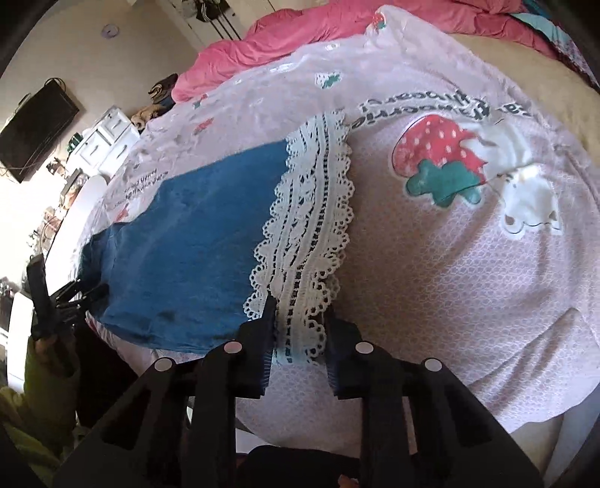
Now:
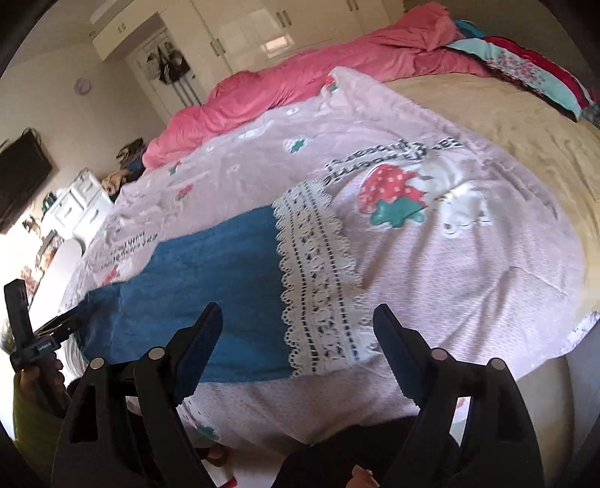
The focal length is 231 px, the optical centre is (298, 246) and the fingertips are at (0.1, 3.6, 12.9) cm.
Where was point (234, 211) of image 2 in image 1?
[247, 147]
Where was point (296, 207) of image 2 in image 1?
[311, 142]
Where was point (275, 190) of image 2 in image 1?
[295, 126]
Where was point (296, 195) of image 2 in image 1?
[312, 127]
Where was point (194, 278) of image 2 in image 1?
[187, 221]
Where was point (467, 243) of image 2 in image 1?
[529, 252]
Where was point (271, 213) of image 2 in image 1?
[283, 149]
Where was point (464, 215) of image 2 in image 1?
[532, 210]
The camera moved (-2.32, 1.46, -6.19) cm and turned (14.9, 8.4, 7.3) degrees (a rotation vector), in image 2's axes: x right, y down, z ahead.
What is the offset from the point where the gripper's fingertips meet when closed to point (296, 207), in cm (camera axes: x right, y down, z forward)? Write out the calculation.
Match in image 1: (311, 142)
Lens distortion: small
With the camera's turn undone = (311, 142) rotated by (-14.9, -8.4, -7.3) degrees = (269, 209)
Disparity in x = 269 − 296 = -27 px
Pixels from centre = 269 − 298 = -29 px
Depth = (focal length × move right − pixels from centre × move ahead) / disparity = (231 × (-2.32) − (-29) × (-6.19)) / (-27) = (-535.92 − 179.51) / (-27) = -715.43 / (-27) = 26.5 cm
Right of the camera = (x − centre x) × depth / focal length = (296 − 298) × 26.5 / 231 = -0.2 cm
Down from the camera = (y − centre y) × depth / focal length = (207 − 246) × 26.5 / 231 = -4.5 cm
Offset = (right, down, depth) − fingertips = (-0.2, -4.5, 26.5) − (0.1, 3.6, 12.9) = (-0.3, -8.1, 13.6) cm
Between the fingers? no
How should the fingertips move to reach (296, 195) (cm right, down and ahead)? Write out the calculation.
Match in image 1: (312, 127)
Lens distortion: significant, but it mostly cancels in the depth
With the camera's turn undone = (312, 127) rotated by (-14.9, -8.4, -7.3) degrees = (268, 196)
Disparity in x = 268 − 296 = -28 px
Pixels from centre = 268 − 298 = -30 px
Depth = (focal length × move right − pixels from centre × move ahead) / disparity = (231 × (-2.32) − (-30) × (-6.19)) / (-28) = (-535.92 − 185.7) / (-28) = -721.62 / (-28) = 25.8 cm
Right of the camera = (x − centre x) × depth / focal length = (296 − 298) × 25.8 / 231 = -0.2 cm
Down from the camera = (y − centre y) × depth / focal length = (195 − 246) × 25.8 / 231 = -5.7 cm
Offset = (right, down, depth) − fingertips = (-0.2, -5.7, 25.8) − (0.1, 3.6, 12.9) = (-0.3, -9.3, 12.9) cm
Between the fingers? no
